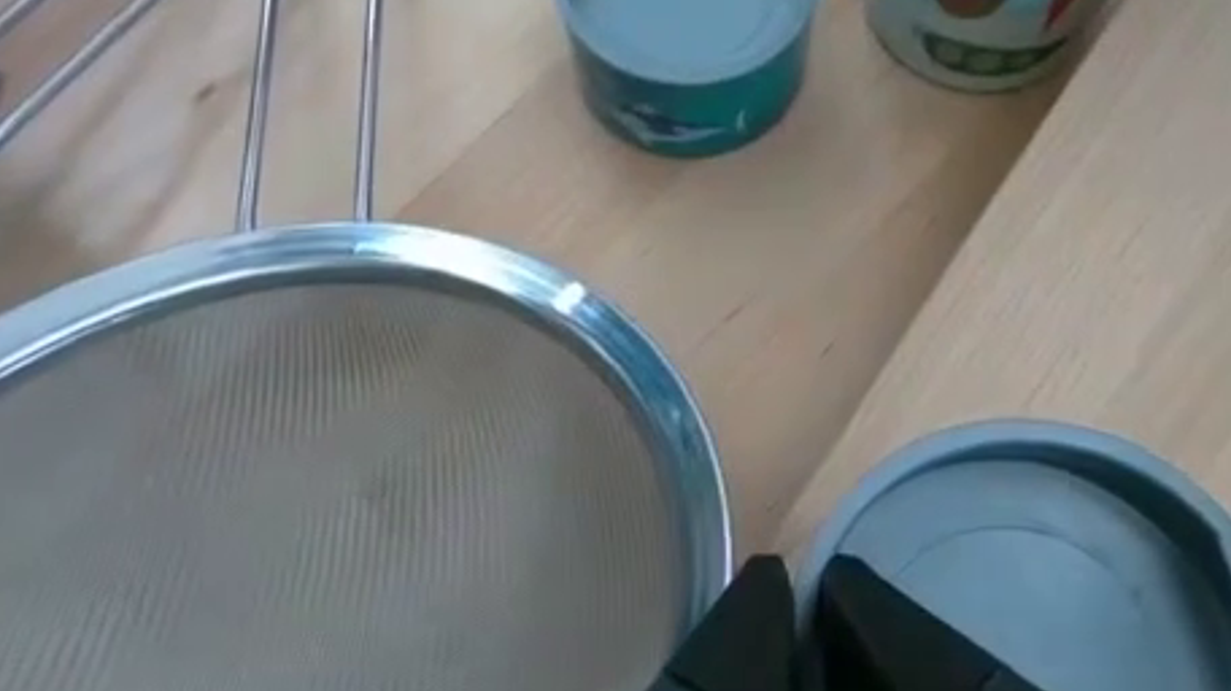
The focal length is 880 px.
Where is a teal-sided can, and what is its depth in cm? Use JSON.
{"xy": [689, 41], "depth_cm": 20.8}
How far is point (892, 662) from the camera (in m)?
0.076
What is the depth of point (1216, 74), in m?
0.188
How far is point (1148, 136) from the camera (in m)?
0.185
